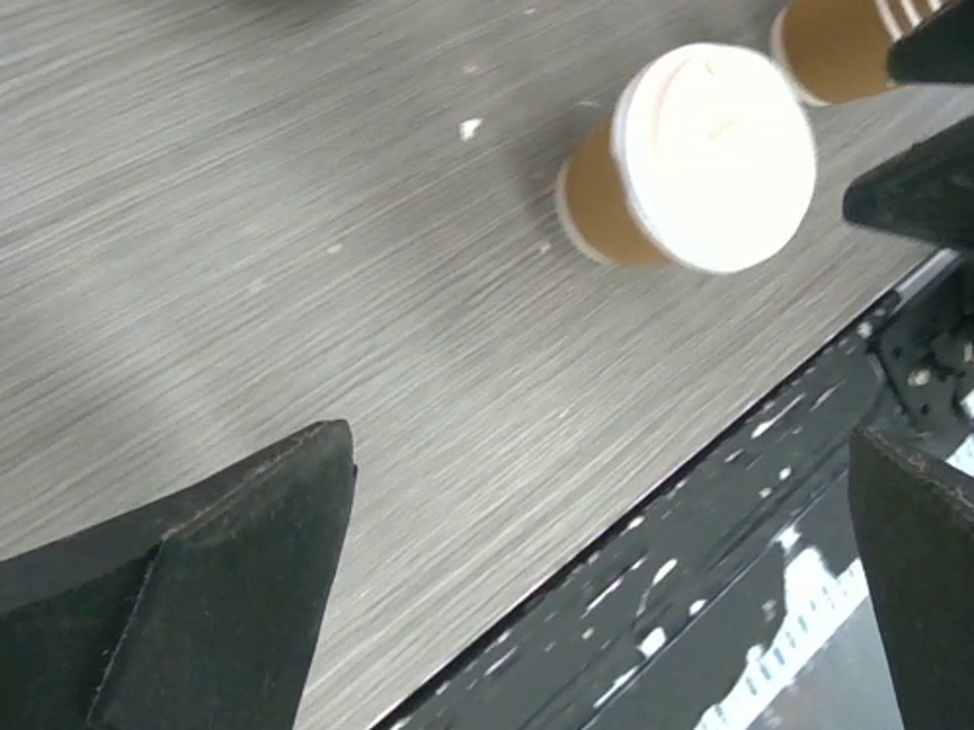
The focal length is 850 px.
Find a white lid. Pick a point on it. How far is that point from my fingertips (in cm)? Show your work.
Where the fingertips would meet: pixel (598, 442), depth ~ 14.9 cm
White lid: pixel (713, 139), depth ~ 32.1 cm
Ahead = object depth - fingertip depth = 32.1 - 14.9 = 17.2 cm
Right of the fingertips ~ 4.1 cm
Down from the fingertips ~ -9.5 cm
Straight-line distance = sqrt(ahead**2 + right**2 + down**2) = sqrt(17.2**2 + 4.1**2 + (-9.5)**2) = 20.1 cm
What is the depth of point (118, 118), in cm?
31.1
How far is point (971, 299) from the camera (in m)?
0.52
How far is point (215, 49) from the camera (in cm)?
33.0
